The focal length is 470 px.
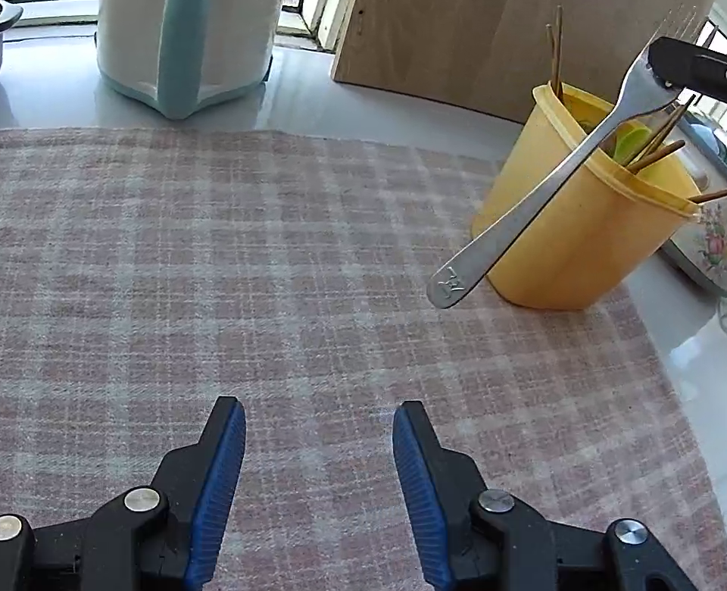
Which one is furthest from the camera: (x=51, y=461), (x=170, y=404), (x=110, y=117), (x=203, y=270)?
(x=110, y=117)

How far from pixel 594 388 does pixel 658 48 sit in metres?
0.255

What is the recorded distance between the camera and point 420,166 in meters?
0.414

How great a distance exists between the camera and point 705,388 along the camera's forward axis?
15.21 inches

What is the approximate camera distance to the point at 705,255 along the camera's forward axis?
451 mm

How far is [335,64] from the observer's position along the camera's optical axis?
46.6cm

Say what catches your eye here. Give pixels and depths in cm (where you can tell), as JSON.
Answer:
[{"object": "cloth", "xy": [88, 308], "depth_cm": 22.8}, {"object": "fork", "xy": [550, 172]}, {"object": "yellow cup", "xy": [580, 225], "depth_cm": 27.2}]

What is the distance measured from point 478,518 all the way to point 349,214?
29.0 cm

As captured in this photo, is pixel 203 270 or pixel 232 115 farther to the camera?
pixel 232 115

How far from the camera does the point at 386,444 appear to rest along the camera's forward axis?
0.804ft

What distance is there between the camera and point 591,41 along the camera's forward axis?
50.1 cm

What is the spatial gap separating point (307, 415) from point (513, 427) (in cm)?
13.3

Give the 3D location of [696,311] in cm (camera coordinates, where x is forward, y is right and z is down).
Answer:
(46.7, 41.2, 2.0)

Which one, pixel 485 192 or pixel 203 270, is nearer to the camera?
pixel 203 270

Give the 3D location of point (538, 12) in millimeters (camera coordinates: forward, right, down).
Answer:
(460, 219, -337)

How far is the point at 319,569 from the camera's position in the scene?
0.635 feet

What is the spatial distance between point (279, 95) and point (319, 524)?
1.247 ft

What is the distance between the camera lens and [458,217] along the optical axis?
38.9 cm
